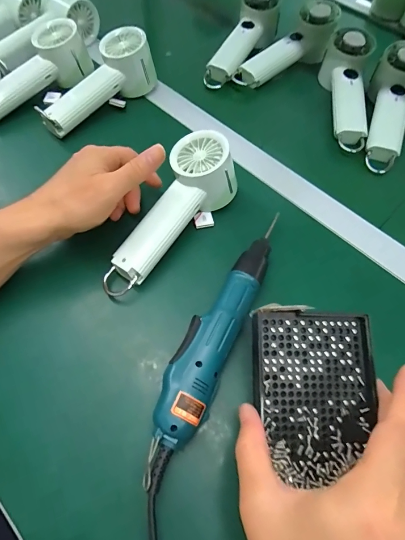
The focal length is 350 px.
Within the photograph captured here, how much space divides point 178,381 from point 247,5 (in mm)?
558

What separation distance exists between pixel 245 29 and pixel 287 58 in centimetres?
7.9

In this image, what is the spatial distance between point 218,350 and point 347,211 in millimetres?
234

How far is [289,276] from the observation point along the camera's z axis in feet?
1.164

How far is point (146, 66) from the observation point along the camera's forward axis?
46.7 centimetres

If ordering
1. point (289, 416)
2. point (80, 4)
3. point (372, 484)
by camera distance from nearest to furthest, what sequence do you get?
point (372, 484) → point (289, 416) → point (80, 4)

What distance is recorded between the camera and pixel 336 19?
515 millimetres

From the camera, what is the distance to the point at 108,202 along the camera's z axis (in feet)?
0.999

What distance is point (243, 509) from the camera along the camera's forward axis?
8.14 inches

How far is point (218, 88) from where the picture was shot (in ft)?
1.716

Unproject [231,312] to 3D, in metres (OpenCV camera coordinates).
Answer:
(0.026, 0.038, 0.307)

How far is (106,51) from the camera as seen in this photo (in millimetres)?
442

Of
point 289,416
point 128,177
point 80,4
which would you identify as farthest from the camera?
point 80,4

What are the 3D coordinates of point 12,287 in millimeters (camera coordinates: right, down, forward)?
(-202, 18, 366)

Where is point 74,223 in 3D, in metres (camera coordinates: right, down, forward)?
(-0.114, -0.042, 0.308)

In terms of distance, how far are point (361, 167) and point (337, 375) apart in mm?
302

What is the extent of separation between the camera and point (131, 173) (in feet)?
1.035

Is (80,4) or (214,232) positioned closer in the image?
(214,232)

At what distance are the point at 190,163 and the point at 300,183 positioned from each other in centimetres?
14.3

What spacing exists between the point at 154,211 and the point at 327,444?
25.8 centimetres

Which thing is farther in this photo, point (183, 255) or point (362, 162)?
point (362, 162)

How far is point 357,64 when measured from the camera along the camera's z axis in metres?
0.479

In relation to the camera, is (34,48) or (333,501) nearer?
(333,501)
